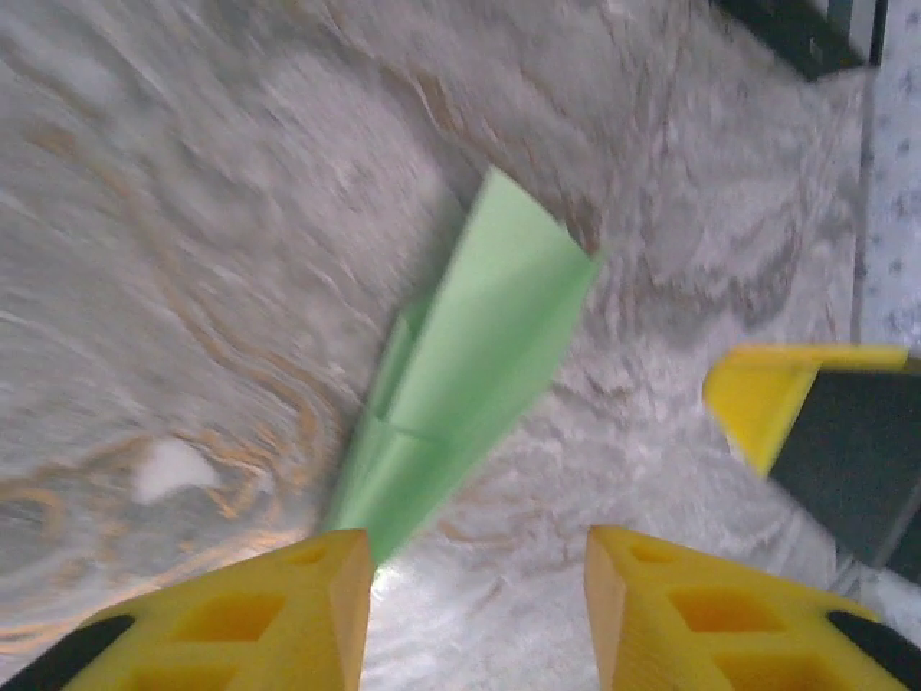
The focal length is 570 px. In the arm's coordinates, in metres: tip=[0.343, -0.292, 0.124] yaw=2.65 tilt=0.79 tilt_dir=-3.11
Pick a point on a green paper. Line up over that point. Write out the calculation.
Green paper: at (475, 351)
Going straight down, the gripper lands at: (248, 439)
Offset right in the picture ≈ 0.092 m
Offset up in the picture ≈ 0.021 m
Picture right, in the arm's axes = (cos(yaw), sin(yaw)) = (cos(2.65), sin(2.65)) = (-0.882, 0.472)
Picture up, in the arm's axes = (-sin(yaw), cos(yaw)) = (-0.472, -0.882)
Move = offset right × picture right + offset up × picture up = 0.092 × (-0.882, 0.472) + 0.021 × (-0.472, -0.882) = (-0.091, 0.025) m
New position = tip + move = (0.343, -0.292) + (-0.091, 0.025) = (0.252, -0.267) m
Length of the move = √((-0.091)² + 0.025²) = 0.094 m
Lined up to begin with (within 0.02 m)? 0.094 ≥ 0.02, so no
